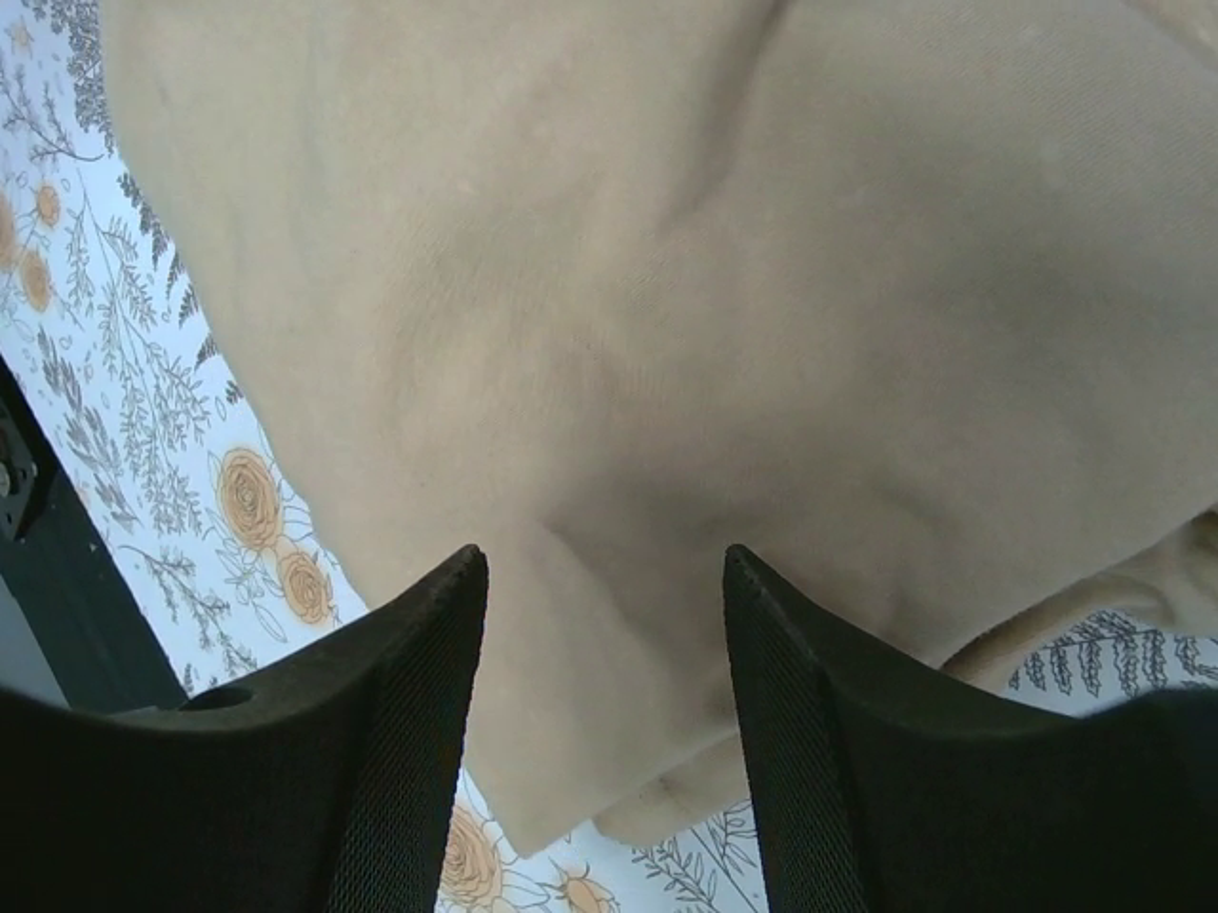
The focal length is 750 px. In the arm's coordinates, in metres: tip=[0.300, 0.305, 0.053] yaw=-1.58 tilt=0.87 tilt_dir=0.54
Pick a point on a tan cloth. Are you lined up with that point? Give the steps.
Tan cloth: pixel (602, 293)
Spot straight below the gripper: (648, 540)
Gap right in the image ≈ -0.007 m
Gap up in the image ≈ 0.053 m
Image right, in the arm's axes = (cos(yaw), sin(yaw)) = (cos(-1.58), sin(-1.58)) = (-0.009, -1.000)
Image up, in the arm's axes = (-sin(yaw), cos(yaw)) = (1.000, -0.009)
Move = gap right × image right + gap up × image up = -0.007 × (-0.009, -1.000) + 0.053 × (1.000, -0.009) = (0.053, 0.007) m
New position = tip + move = (0.300, 0.305) + (0.053, 0.007) = (0.353, 0.312) m
Length of the move = √(0.053² + 0.007²) = 0.053 m
Lined up (within 0.02 m)? 0.053 ≥ 0.02, so no
